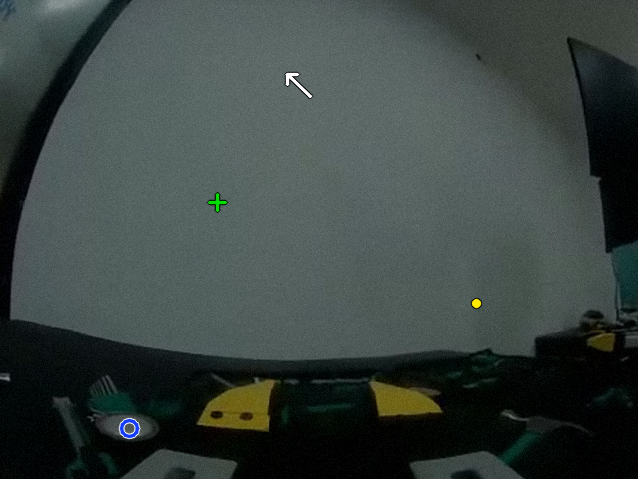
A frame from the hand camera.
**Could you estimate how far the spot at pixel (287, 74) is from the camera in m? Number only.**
0.741

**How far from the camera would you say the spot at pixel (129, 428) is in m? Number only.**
0.146

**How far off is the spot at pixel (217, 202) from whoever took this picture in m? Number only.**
0.617

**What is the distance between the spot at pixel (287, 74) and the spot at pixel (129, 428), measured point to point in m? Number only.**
0.849

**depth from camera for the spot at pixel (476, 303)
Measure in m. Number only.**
0.898

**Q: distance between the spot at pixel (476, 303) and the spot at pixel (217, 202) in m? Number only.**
0.873

